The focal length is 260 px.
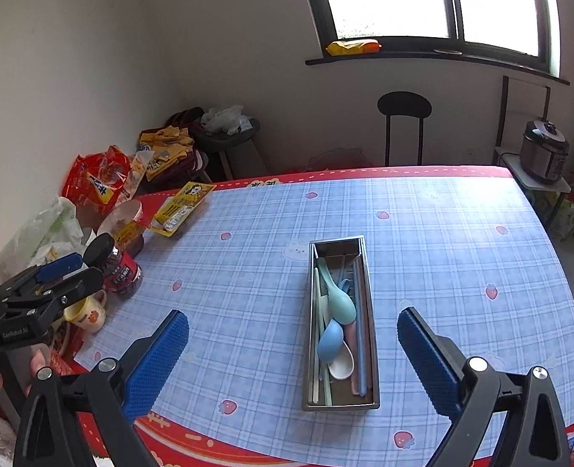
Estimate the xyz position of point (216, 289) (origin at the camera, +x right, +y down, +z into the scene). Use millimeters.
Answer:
(-139, 110, 490)

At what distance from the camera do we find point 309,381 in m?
0.30

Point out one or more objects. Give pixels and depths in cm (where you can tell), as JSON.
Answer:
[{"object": "blue-checked bench", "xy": [251, 293], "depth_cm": 46.4}, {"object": "steel tray", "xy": [371, 293]}]

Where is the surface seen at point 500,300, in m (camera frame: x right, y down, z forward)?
(0.353, 0.111, 0.311)

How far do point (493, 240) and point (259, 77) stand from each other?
4.014 ft

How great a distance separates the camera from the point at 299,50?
1013 mm

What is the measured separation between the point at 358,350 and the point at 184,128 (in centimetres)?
118.5

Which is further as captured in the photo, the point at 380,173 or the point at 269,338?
the point at 380,173

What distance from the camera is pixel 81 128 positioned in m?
0.72

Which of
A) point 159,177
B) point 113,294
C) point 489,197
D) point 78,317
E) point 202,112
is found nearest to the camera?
point 78,317

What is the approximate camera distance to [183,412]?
32.2cm

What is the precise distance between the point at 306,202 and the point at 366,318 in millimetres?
332

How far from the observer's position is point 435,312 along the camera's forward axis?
0.34m

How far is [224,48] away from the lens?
1.04 metres

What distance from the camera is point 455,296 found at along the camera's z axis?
349mm

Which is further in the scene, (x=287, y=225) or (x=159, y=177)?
(x=159, y=177)

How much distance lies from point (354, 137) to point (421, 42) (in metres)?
0.67

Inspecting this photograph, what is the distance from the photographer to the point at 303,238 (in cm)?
52.8
